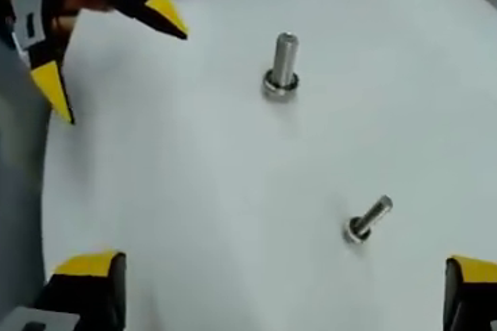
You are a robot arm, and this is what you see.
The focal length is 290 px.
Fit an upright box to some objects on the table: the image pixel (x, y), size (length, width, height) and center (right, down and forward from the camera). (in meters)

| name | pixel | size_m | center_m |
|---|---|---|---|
| silver metal bolt | [358, 228] | [0.017, 0.013, 0.057] | [0.080, 0.041, 0.184] |

